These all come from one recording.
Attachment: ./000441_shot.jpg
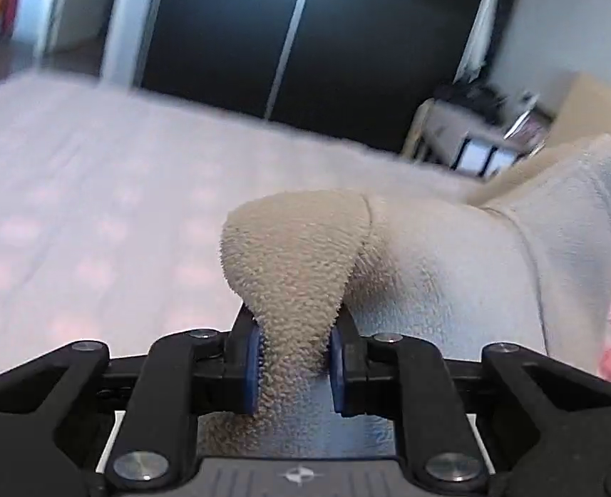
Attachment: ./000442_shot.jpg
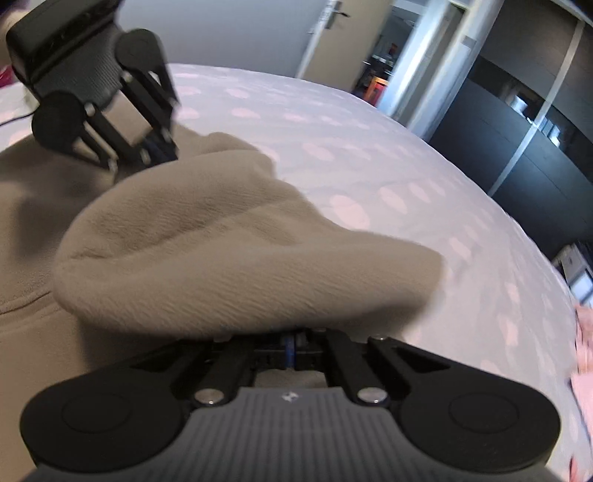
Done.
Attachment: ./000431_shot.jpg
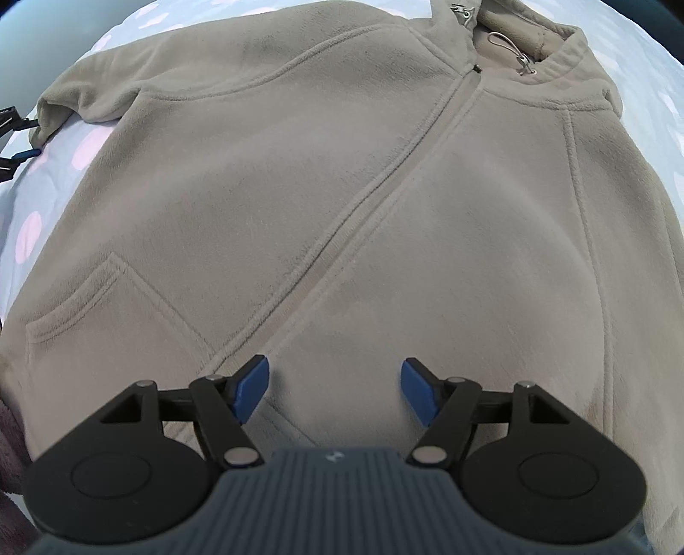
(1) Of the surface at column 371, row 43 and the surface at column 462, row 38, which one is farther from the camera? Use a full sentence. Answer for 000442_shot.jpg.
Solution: Measured from the camera, the farther of the surface at column 462, row 38 and the surface at column 371, row 43 is the surface at column 371, row 43.
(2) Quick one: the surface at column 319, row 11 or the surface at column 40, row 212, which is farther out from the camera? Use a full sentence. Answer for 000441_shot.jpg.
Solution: Between the surface at column 40, row 212 and the surface at column 319, row 11, the greater distance from the camera belongs to the surface at column 319, row 11.
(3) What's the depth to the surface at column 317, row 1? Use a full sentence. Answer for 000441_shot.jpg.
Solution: Looking through the camera, the surface at column 317, row 1 is about 2.36 m away.
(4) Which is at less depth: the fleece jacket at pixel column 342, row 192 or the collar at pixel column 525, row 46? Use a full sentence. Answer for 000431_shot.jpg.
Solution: Between the fleece jacket at pixel column 342, row 192 and the collar at pixel column 525, row 46, the one more in the foreground is the fleece jacket.
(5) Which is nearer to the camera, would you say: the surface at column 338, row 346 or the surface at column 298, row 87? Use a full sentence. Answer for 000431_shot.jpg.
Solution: The nearer to the camera, of the surface at column 338, row 346 and the surface at column 298, row 87, is the surface at column 338, row 346.
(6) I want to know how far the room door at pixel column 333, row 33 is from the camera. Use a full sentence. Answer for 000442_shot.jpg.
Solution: The depth of the room door at pixel column 333, row 33 is 1.65 m.
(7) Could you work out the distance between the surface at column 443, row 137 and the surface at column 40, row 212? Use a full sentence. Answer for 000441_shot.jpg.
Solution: distance from the surface at column 443, row 137 to the surface at column 40, row 212 is roughly 1.71 m
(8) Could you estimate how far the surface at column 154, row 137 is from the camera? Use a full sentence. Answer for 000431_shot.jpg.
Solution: The surface at column 154, row 137 lies at roughly 0.24 m from the camera.
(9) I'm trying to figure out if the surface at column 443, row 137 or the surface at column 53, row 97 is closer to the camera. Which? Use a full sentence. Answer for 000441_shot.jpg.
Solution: Looking at the surface at column 443, row 137 and the surface at column 53, row 97, what sits nearer the lens is the surface at column 53, row 97.
